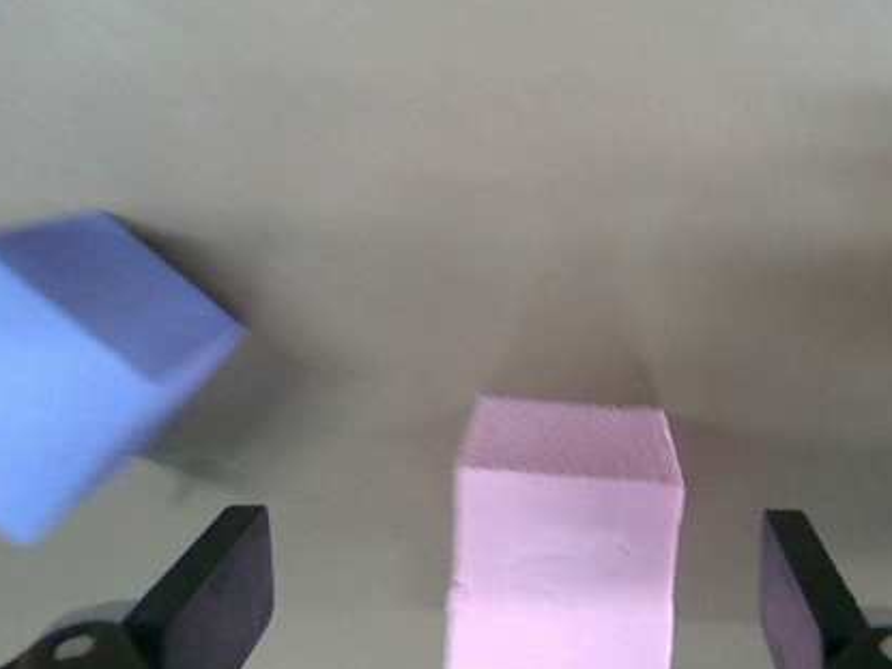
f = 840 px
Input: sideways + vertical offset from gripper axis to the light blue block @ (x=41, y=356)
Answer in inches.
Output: Go 4.9 in left and 1.1 in up.
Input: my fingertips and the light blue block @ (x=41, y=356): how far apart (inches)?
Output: Looks like 5.3 in.
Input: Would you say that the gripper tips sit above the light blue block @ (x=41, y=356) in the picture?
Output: No.
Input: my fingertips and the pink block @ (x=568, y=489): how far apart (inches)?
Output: Looks like 2.0 in.
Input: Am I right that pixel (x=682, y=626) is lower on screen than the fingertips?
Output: Yes.
